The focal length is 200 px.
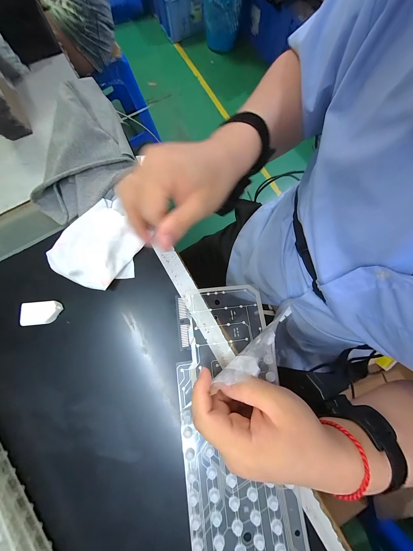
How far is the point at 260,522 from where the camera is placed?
19.7 centimetres

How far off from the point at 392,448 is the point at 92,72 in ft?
4.341

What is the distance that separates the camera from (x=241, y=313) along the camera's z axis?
24.2 centimetres

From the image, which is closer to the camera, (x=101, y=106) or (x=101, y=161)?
(x=101, y=161)

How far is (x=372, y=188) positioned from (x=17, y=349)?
403mm

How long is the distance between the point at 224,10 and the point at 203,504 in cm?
246.5

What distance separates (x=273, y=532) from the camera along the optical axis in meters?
0.198

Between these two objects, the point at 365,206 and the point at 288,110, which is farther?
the point at 288,110

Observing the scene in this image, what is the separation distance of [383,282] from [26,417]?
40.2 centimetres

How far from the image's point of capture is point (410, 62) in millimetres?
134

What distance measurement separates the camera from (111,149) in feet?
0.886

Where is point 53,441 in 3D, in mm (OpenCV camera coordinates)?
(-164, 177, 216)

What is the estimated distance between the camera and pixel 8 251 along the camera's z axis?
25.4 cm

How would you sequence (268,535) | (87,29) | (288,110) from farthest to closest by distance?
(87,29)
(288,110)
(268,535)

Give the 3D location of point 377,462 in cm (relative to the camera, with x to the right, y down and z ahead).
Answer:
(15.3, 16.7, 18.1)

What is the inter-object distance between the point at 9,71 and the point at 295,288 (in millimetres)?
529

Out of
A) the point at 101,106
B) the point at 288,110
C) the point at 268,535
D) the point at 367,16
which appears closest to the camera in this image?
the point at 367,16

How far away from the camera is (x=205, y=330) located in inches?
9.18

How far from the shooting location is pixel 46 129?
11.40 inches

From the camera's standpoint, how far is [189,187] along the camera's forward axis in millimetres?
173

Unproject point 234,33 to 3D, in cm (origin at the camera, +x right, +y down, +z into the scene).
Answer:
(21.7, -189.6, 158.1)

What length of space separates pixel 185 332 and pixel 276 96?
30.0 cm

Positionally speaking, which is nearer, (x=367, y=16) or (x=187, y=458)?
(x=367, y=16)
